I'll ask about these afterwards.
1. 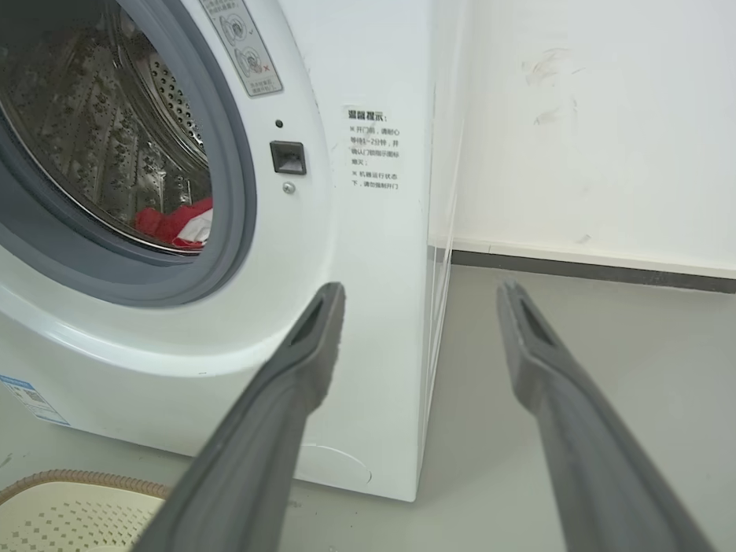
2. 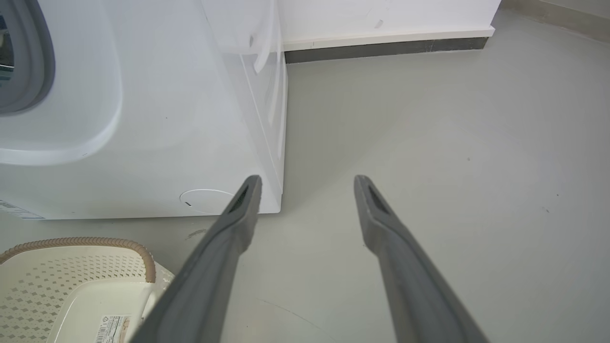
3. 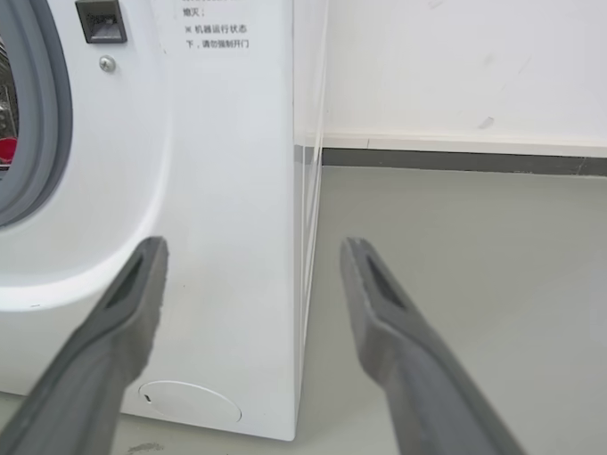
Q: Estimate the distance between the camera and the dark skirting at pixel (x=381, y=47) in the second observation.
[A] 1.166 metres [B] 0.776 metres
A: B
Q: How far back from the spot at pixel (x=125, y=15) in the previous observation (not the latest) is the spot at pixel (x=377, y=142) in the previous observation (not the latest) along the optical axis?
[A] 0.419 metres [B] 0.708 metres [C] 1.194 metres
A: A
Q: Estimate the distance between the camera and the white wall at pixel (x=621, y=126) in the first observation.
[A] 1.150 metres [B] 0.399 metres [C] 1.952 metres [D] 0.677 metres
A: D
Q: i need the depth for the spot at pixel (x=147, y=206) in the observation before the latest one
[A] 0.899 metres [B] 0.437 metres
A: B
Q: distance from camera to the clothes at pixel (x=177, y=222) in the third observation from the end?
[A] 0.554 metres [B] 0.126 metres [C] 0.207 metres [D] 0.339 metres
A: A
